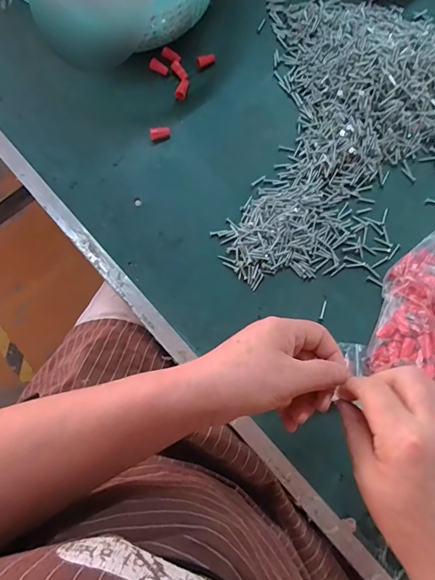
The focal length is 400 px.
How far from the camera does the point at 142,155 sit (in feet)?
1.490

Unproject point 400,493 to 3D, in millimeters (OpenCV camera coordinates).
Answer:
(113, 126, 245)

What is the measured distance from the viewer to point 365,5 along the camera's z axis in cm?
48.2

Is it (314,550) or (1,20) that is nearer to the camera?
(314,550)

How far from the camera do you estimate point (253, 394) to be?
0.266 meters

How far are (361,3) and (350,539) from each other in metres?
0.604

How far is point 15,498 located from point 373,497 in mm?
236

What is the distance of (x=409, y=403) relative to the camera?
26.6 centimetres

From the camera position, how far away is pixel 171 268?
0.435m

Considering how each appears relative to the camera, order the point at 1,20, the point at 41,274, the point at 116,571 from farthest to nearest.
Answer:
the point at 41,274
the point at 1,20
the point at 116,571

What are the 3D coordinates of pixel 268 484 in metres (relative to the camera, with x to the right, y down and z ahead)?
(0.050, 0.189, 0.385)

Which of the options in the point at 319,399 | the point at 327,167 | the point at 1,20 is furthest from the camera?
the point at 1,20

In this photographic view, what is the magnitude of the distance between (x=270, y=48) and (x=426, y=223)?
0.277m

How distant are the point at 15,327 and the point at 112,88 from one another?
998 millimetres

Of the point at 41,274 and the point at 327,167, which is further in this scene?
the point at 41,274

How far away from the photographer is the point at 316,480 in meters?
0.395

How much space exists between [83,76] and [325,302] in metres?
0.381

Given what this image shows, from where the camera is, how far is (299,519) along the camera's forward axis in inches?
15.17

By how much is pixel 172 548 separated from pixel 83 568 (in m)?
0.077

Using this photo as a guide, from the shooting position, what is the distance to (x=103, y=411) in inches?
10.37

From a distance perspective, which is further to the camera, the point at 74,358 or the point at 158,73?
the point at 158,73

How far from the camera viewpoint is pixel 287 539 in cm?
37.5

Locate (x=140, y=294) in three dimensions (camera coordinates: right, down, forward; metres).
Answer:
(-0.084, 0.005, 0.430)
